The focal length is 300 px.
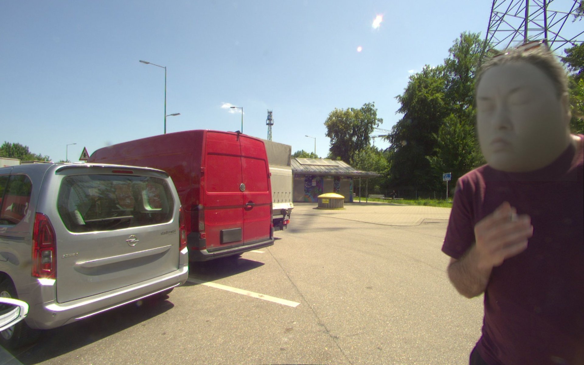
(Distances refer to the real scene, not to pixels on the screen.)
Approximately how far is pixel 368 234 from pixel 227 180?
22.1 feet

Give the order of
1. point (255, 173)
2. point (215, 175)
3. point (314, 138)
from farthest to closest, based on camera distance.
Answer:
point (314, 138) → point (255, 173) → point (215, 175)

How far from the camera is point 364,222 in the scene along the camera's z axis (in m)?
14.2

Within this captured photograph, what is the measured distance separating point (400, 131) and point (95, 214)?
51878 mm

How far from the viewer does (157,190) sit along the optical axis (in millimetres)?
3899

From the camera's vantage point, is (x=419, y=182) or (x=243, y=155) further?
(x=419, y=182)

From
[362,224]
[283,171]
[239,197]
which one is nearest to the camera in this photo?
[239,197]

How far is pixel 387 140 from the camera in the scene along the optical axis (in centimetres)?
5267

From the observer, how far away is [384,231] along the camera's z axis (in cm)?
1113

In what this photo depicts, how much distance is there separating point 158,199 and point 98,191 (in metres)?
0.69

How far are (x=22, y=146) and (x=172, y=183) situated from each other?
87250 millimetres

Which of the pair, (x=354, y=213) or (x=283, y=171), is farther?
(x=354, y=213)

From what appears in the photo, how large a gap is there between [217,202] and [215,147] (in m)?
0.91

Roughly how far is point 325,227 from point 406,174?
4271 cm

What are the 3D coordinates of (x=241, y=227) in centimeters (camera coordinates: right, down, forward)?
(-93, 70, 540)

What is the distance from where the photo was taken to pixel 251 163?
19.0ft

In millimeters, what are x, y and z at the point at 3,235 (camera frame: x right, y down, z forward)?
(-2765, 436, 2858)

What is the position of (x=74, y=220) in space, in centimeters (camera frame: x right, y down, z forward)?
(-214, 31, 293)

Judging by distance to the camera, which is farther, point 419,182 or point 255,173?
point 419,182

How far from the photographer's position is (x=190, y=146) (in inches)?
202

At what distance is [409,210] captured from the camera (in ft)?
66.8

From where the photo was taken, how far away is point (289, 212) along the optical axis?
9499 millimetres

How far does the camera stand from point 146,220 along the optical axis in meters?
3.52
